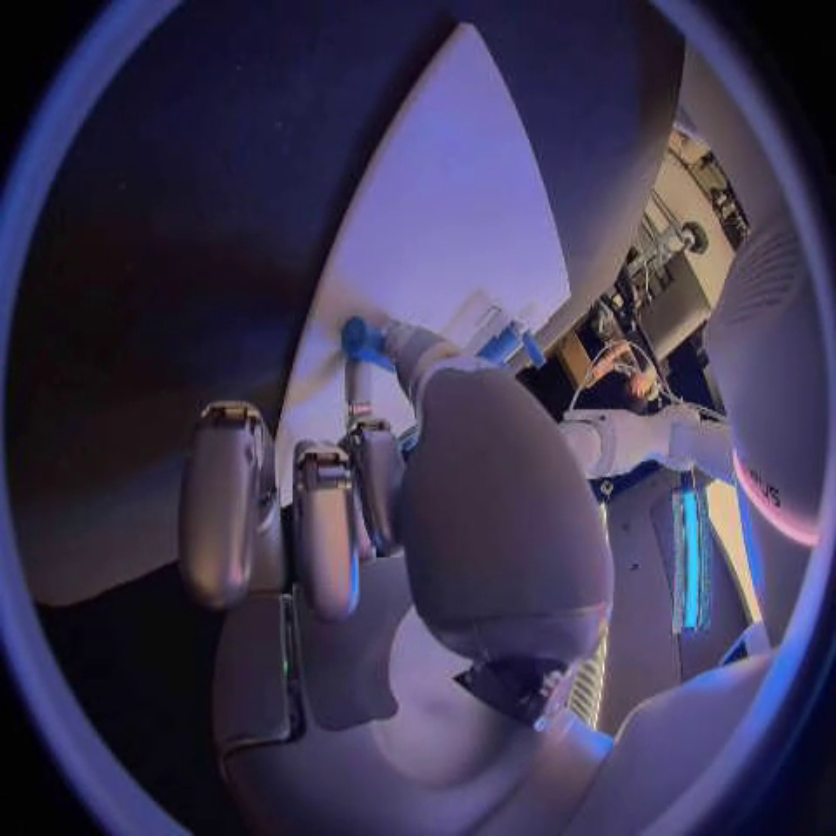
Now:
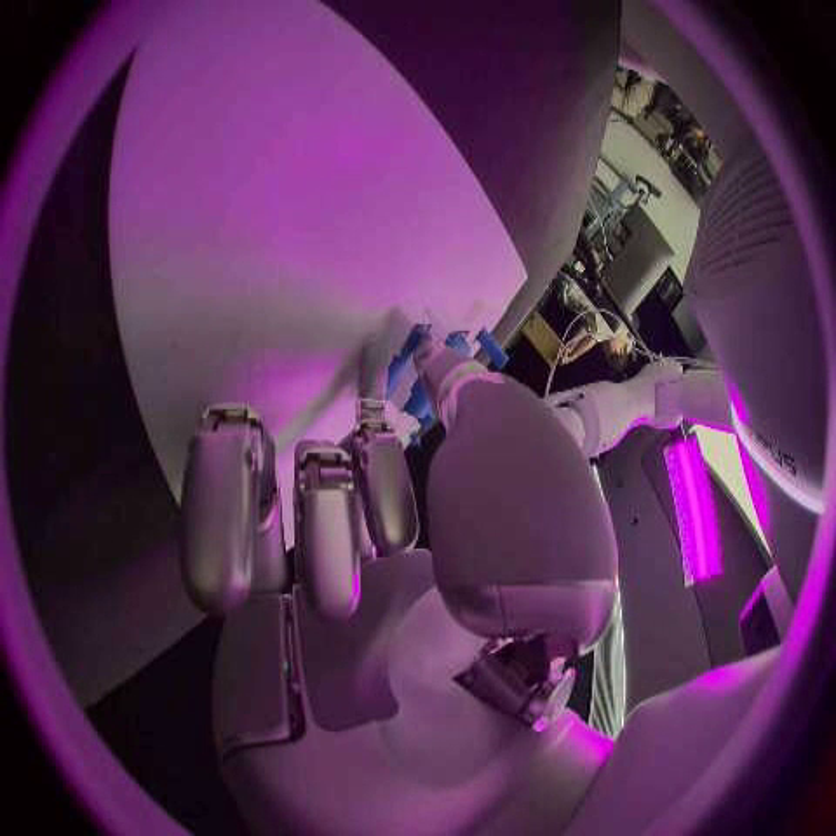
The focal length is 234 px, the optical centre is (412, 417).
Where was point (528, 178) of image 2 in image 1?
[587, 212]
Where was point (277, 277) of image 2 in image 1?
[434, 232]
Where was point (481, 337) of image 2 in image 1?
[526, 337]
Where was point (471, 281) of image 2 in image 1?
[530, 283]
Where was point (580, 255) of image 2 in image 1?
[621, 289]
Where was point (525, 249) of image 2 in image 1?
[574, 269]
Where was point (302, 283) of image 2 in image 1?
[443, 242]
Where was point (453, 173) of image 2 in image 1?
[540, 200]
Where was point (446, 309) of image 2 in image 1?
[509, 300]
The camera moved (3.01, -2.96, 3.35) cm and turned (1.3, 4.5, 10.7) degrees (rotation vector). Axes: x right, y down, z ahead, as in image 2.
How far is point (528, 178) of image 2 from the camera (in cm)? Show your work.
In image 1: (587, 212)
Lens distortion: too large to triangulate
Estimated depth ≈ 11.8 cm
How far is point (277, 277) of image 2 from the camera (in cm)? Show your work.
In image 1: (434, 232)
Lens distortion: too large to triangulate
Estimated depth ≈ 5.8 cm
